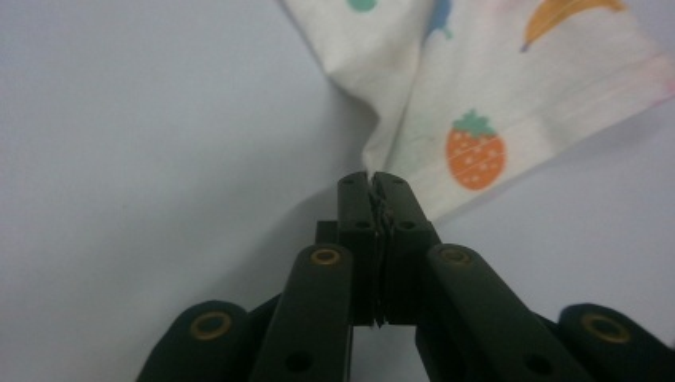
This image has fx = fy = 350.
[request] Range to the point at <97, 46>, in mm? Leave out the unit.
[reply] 131
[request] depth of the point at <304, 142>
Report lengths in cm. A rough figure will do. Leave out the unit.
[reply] 13
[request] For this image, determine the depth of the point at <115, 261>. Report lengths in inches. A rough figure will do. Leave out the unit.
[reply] 4
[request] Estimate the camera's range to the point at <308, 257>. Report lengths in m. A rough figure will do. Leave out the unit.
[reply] 0.07
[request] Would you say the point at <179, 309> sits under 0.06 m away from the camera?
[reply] No
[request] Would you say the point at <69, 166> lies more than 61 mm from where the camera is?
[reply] Yes
